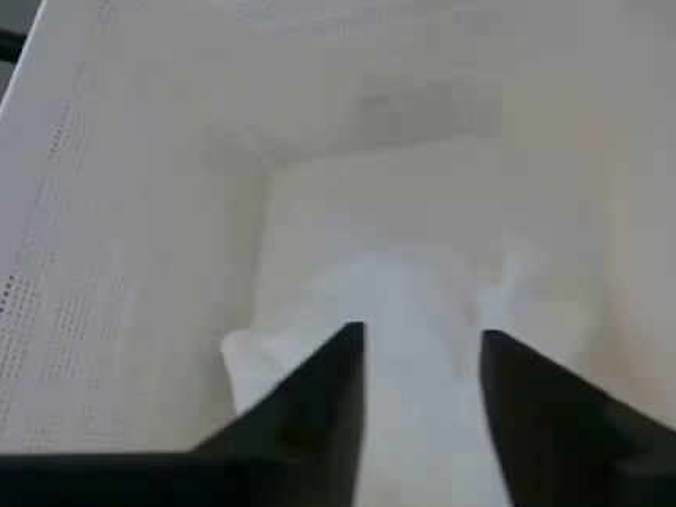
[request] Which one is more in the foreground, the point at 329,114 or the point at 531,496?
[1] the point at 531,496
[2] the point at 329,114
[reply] 1
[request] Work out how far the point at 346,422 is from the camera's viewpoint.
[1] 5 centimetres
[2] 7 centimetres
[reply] 2
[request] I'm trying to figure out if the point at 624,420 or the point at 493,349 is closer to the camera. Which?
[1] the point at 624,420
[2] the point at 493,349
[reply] 1
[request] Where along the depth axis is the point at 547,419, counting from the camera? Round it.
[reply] 7 centimetres
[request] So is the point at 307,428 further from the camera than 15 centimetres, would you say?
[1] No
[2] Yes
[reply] 1
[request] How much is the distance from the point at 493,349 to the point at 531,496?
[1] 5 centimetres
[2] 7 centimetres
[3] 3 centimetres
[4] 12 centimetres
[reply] 3
